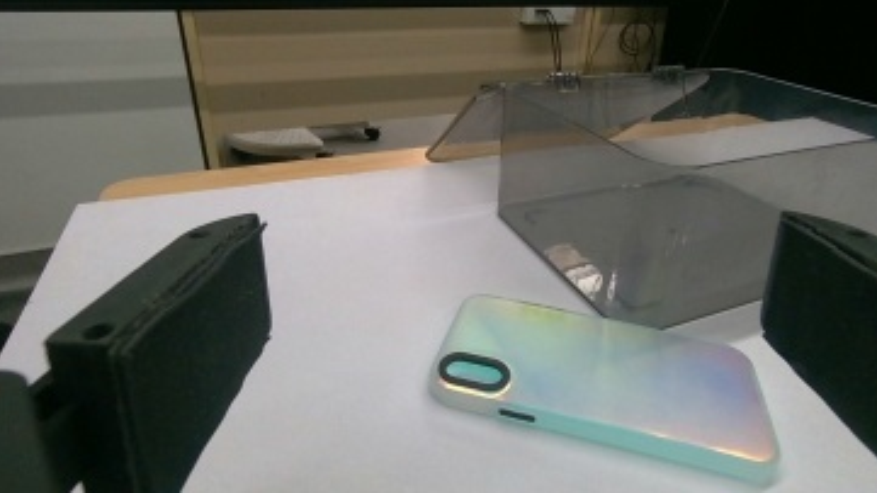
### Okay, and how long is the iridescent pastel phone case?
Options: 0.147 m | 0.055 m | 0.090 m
0.147 m

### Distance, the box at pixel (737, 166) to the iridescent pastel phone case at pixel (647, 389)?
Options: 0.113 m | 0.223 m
0.113 m

